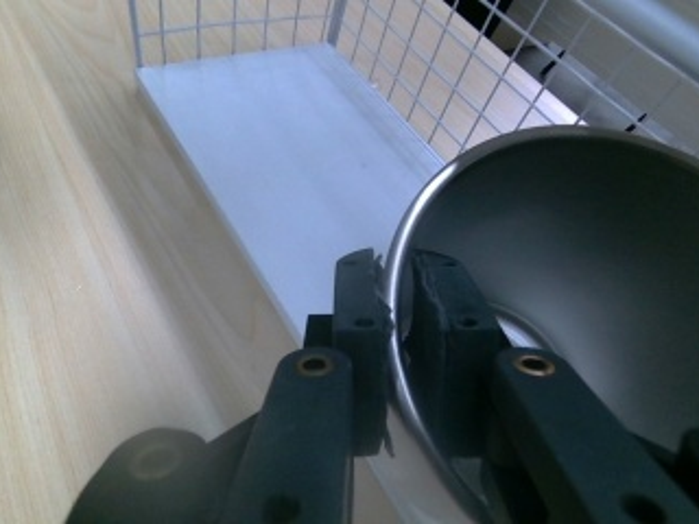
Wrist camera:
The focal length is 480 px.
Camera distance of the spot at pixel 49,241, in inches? Estimated at 9.3 in.
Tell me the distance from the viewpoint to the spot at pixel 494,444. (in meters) Looks like 0.074 m.
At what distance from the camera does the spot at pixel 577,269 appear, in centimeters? That's 16.8 cm.
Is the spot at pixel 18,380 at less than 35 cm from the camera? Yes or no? yes
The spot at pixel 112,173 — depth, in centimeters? About 27.0 cm.
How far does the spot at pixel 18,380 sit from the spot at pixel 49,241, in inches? The distance is about 2.9 in.
